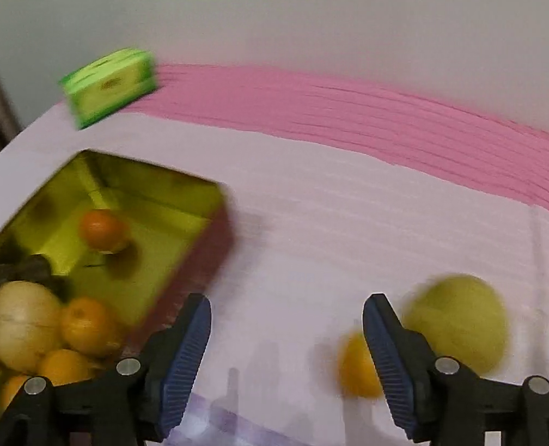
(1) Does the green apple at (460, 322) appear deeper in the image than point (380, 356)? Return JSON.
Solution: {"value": true}
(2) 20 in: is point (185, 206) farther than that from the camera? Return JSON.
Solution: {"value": false}
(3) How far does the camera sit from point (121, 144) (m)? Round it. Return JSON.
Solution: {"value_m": 0.37}
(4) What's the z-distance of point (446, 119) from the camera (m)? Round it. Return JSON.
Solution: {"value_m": 0.36}
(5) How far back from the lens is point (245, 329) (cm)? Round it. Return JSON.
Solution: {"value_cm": 21}
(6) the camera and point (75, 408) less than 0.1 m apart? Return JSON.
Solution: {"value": true}
